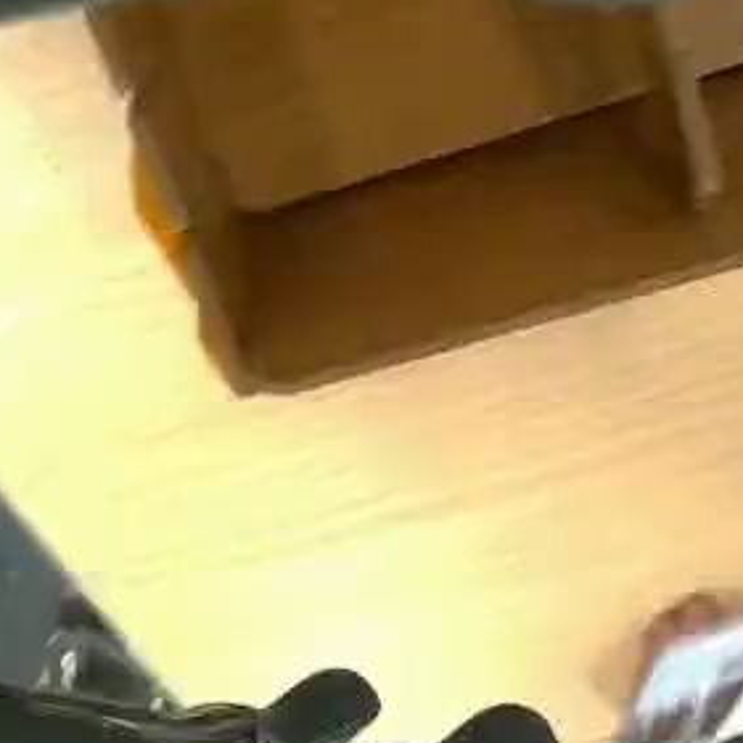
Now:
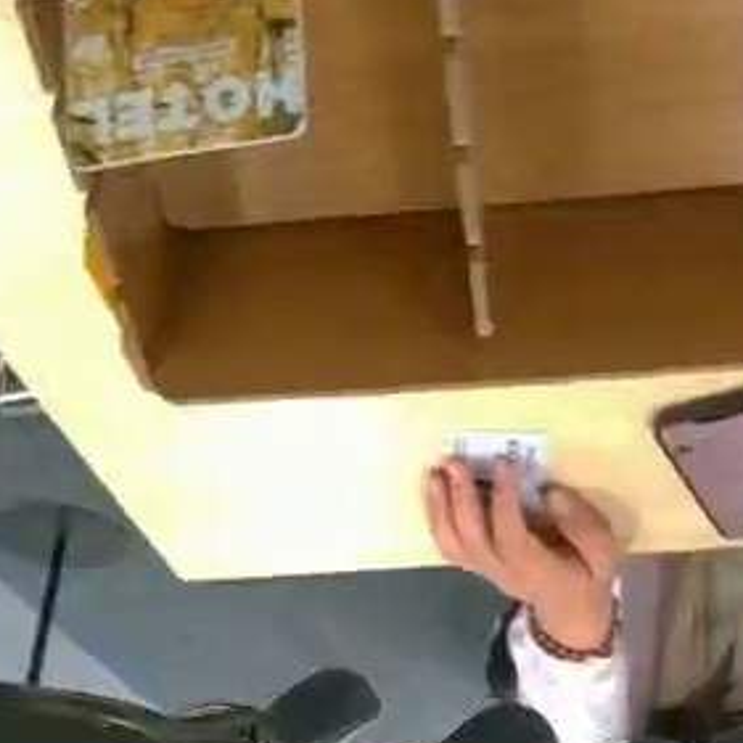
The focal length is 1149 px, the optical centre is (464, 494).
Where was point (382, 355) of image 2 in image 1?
[562, 268]
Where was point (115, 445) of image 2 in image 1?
[199, 653]
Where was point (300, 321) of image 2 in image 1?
[437, 261]
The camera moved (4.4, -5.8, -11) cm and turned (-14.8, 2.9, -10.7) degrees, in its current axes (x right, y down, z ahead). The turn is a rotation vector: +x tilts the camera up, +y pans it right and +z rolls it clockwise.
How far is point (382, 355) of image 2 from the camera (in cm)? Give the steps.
Match in image 1: (562, 268)
Lens distortion: small
With the camera's turn undone = (562, 268) rotated by (14.8, -2.9, 10.7) degrees = (583, -42)
Disparity in y = -42 - 355 = -397 px
Pixels from centre = -42 - 494 = -536 px
Depth = (focal length * move down - pixels from centre * move ahead) / disparity = (1149 * (-5.8) - (-536) * (-11)) / (-397) = (-6664.2 - 5896) / (-397) = -12560.2 / (-397) = 31.6 cm
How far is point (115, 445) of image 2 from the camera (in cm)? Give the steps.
Match in image 1: (199, 653)
Lens distortion: small
With the camera's turn undone = (199, 653) rotated by (14.8, -2.9, 10.7) degrees = (139, 298)
Disparity in y = 298 - 445 = -147 px
Pixels from centre = 298 - 494 = -196 px
Depth = (focal length * move down - pixels from centre * move ahead) / disparity = (1149 * (-5.8) - (-196) * (-11)) / (-147) = (-6664.2 - 2156) / (-147) = -8820.2 / (-147) = 60.0 cm
